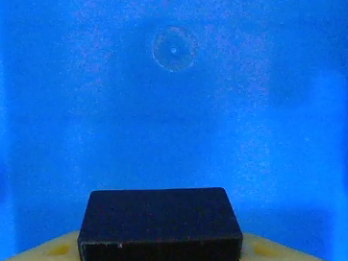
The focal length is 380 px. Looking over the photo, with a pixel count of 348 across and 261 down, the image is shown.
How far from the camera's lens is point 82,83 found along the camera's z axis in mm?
132

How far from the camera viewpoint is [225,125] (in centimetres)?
13.8

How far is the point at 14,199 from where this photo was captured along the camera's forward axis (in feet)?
0.460

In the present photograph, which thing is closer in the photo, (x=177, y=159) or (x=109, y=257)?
(x=109, y=257)

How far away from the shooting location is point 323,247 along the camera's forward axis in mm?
150

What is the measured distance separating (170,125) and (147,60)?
0.081 ft

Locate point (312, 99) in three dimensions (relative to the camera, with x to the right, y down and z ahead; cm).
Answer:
(5.0, -1.1, 13.8)

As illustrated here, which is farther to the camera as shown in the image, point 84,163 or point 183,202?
point 84,163

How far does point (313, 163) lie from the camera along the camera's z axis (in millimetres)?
143

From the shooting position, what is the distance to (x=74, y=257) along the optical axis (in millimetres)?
77

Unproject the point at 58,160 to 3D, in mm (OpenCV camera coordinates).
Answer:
(-43, 11, 138)

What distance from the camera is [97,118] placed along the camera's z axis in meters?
0.136

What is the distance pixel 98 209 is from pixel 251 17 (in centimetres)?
8.5

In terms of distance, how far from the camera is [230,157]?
141 millimetres

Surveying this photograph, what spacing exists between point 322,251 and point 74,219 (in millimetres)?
97

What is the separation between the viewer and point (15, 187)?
0.139 m

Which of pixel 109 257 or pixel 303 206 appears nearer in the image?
pixel 109 257

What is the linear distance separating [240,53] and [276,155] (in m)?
0.040

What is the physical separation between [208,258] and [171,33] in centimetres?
8.0

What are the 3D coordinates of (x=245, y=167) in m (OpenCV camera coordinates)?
(0.026, 0.014, 0.142)

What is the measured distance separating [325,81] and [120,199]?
0.089 meters
